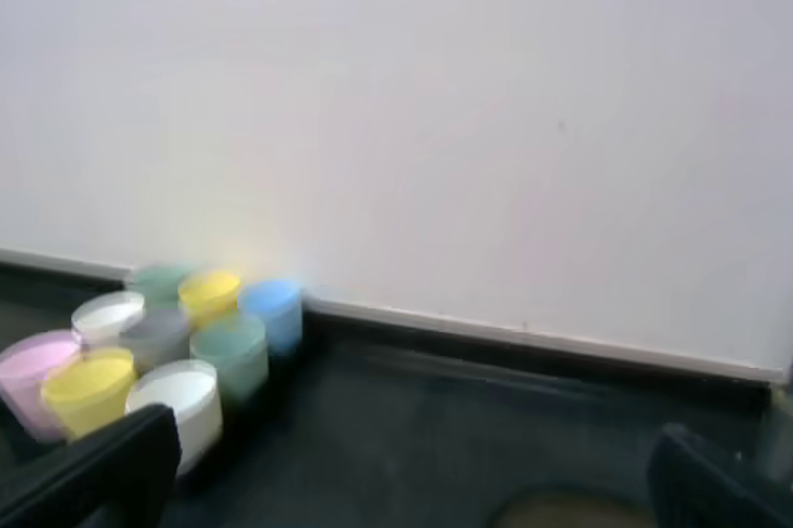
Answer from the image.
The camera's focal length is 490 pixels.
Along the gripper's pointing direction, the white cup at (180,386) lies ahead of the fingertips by twenty-eight centimetres.
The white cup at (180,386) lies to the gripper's left.
